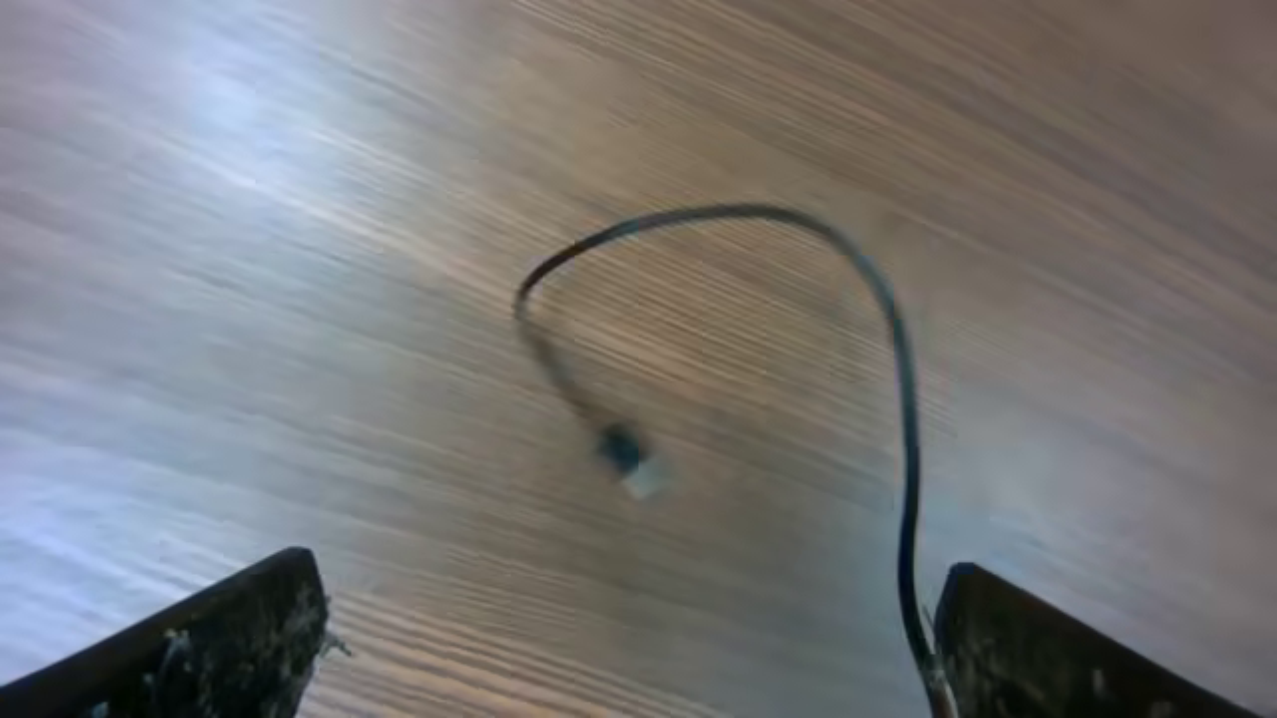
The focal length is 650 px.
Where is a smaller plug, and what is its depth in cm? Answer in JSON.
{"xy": [623, 445], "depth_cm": 25.4}
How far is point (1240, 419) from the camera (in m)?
0.302
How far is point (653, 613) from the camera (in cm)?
26.6
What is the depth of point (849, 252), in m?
0.259
